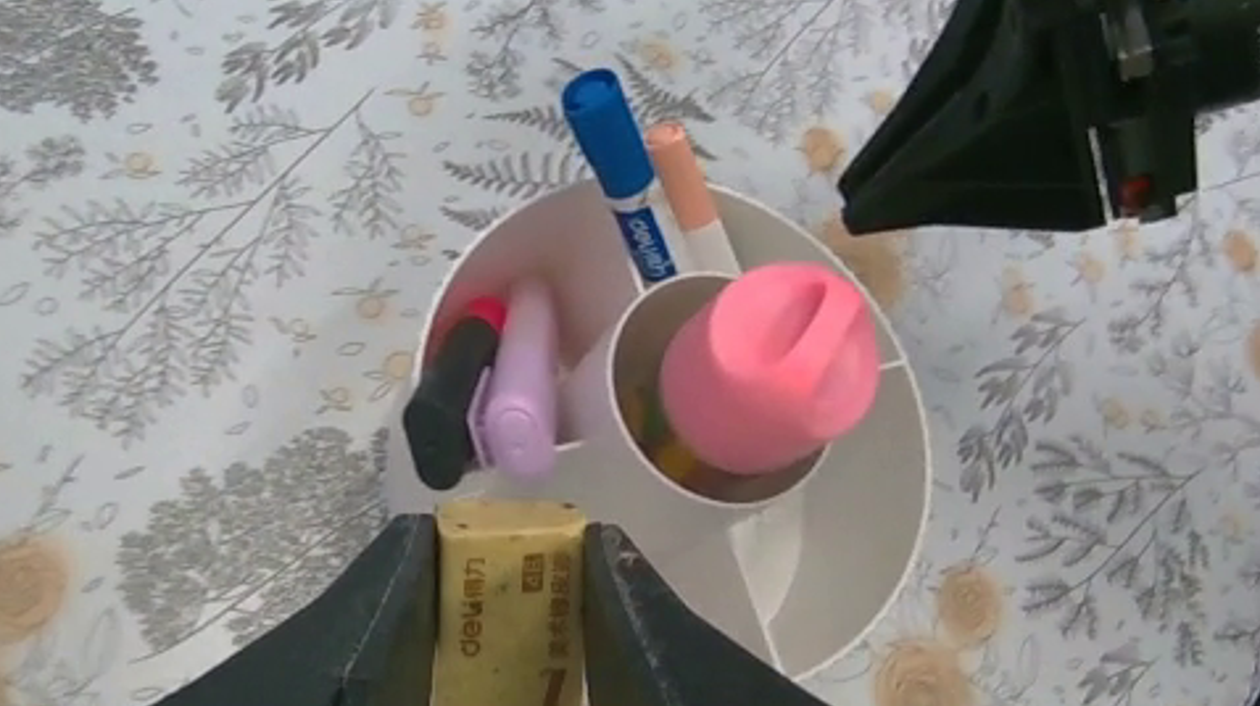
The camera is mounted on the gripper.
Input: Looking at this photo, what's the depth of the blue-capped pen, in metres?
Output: 0.257
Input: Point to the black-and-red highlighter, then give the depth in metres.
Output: (x=446, y=399), 0.240 m
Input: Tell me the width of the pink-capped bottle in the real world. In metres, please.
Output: 0.051
